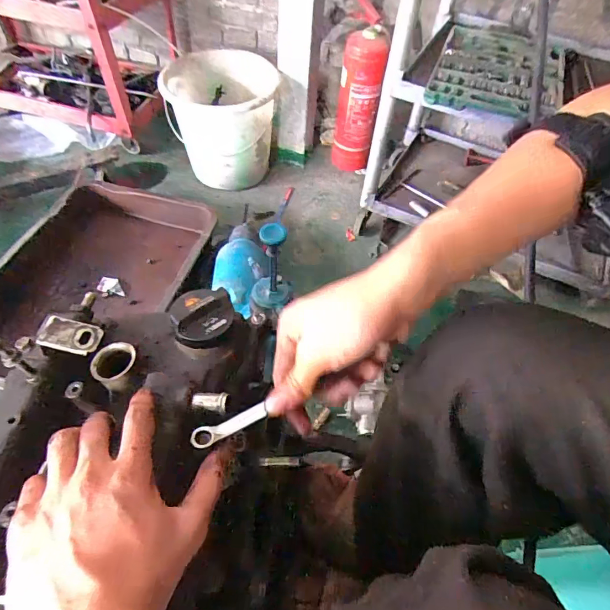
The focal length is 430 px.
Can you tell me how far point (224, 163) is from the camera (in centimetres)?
129.4

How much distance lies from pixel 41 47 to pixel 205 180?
0.89 meters

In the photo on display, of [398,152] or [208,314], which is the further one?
[398,152]

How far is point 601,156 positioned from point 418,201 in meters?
0.97

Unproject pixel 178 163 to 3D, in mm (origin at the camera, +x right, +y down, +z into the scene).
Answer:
(-435, -486, 1465)

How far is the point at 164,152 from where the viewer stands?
1.52 meters

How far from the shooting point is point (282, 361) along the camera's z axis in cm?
29.8

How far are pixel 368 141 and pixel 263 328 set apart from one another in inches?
47.67

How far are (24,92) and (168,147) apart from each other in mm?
456

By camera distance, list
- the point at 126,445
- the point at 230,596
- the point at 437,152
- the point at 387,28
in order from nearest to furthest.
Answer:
the point at 126,445
the point at 230,596
the point at 387,28
the point at 437,152

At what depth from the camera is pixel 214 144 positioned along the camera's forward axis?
4.037ft

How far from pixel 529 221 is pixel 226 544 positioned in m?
0.33

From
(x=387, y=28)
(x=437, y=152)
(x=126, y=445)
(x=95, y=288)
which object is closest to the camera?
(x=126, y=445)

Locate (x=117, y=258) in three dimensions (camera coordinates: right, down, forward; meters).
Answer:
(-0.498, -0.124, 1.138)

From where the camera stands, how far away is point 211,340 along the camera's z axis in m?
0.34

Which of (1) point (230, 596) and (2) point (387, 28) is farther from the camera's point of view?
(2) point (387, 28)

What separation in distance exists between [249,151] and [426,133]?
601mm

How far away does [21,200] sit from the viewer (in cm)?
122.2

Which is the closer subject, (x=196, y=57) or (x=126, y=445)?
(x=126, y=445)

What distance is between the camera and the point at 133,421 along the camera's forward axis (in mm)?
261

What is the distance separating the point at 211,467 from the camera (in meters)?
0.27

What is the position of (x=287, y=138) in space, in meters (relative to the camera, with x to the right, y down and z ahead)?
(-0.056, -0.538, 1.384)

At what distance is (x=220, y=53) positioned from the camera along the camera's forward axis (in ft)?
4.07
